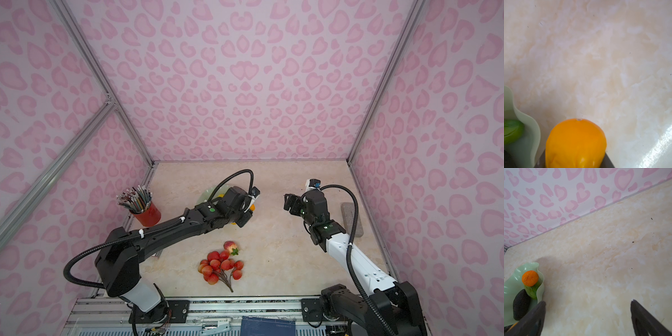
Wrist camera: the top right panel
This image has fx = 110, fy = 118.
[request] What is the depth value of point (563, 100)?
[reply] 20.4cm
[request] Judging from the image, how far is point (563, 100) from point (542, 119)?
[reply] 5.2cm
[request] Give the 3D distance separating point (574, 32) and point (624, 115).
[reply] 17.4cm
[request] From the camera, how far is point (574, 32)?
[reply] 22.7cm
[request] Tell me the distance from the camera to point (542, 119).
[reply] 20.1cm
[request] What's the straight distance from point (641, 43) over to point (546, 104)?
[reply] 20.1cm
[request] Estimate depth: point (546, 104).
[reply] 20.5cm
